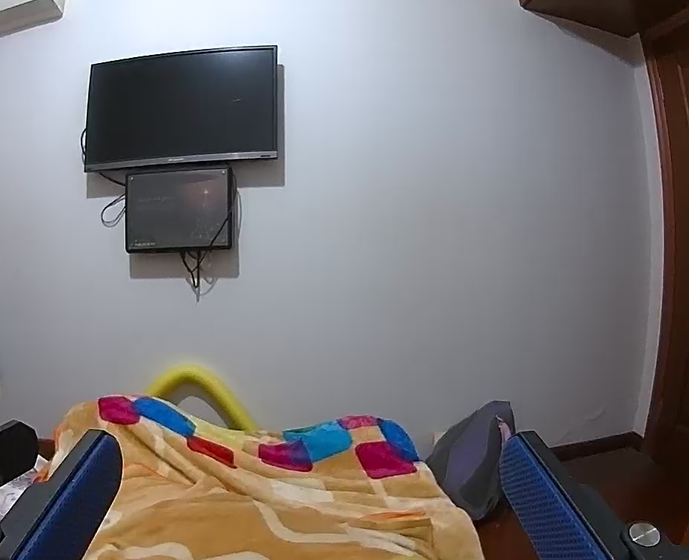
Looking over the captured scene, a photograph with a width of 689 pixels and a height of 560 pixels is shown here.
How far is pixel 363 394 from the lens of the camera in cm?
170.3

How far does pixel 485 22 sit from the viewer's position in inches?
65.87

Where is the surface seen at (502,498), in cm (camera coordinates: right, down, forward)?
(61.2, 80.8, 151.5)

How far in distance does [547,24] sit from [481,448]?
1821mm

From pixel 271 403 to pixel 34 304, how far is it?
1043mm

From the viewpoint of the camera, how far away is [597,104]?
69.19 inches

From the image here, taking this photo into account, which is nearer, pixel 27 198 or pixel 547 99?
pixel 27 198

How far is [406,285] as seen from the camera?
169.4cm

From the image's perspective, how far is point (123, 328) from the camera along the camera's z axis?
158.1 cm

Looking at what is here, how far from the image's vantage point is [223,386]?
162.2 cm

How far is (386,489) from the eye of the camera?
81.2 cm

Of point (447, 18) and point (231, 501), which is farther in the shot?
point (447, 18)

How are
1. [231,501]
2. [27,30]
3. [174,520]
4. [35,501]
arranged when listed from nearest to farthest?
1. [35,501]
2. [174,520]
3. [231,501]
4. [27,30]

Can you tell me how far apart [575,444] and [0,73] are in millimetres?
3107

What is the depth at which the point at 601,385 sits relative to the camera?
6.066 feet

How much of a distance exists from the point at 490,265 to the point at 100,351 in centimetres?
155.0

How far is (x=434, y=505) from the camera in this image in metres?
0.726

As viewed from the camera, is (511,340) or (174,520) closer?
(174,520)

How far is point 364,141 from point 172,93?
0.724 metres

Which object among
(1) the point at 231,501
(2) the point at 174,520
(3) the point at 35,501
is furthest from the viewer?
(1) the point at 231,501

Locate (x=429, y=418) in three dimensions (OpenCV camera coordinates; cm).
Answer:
(34.5, 54.4, 174.4)

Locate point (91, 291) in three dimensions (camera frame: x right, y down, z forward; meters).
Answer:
(-0.957, 0.032, 1.557)

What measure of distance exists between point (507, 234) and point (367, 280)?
59.4 cm
